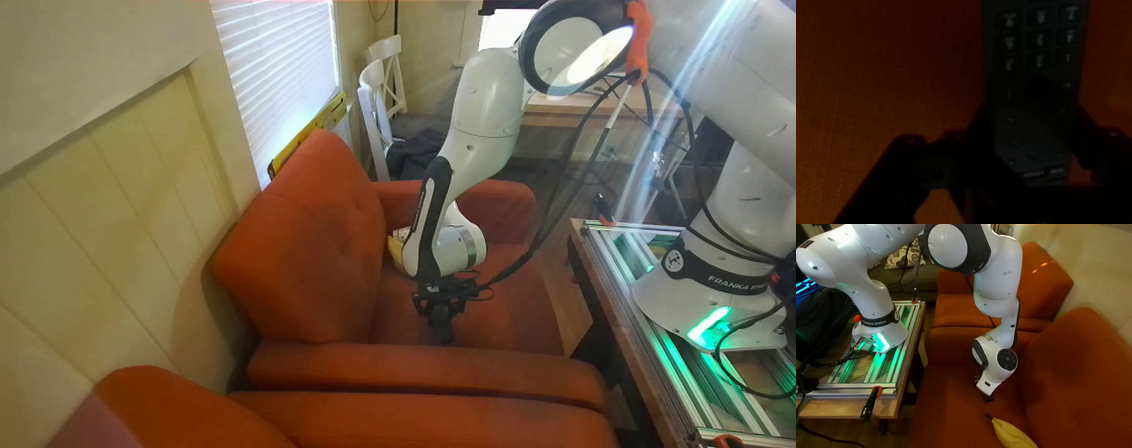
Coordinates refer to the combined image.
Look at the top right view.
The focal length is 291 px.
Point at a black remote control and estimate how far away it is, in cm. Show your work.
Position in the image: (1039, 49)
Opposite edges: (985, 61), (1081, 61)
Size in pixels = 1081 − 985 = 96 px
Real size ≈ 4.4 cm
Depth = focal length × real size ÷ size in pixels = 291 × 4.4 ÷ 96 = 13.3 cm
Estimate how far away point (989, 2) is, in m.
0.113
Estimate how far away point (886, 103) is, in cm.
18.6
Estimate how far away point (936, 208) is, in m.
0.192
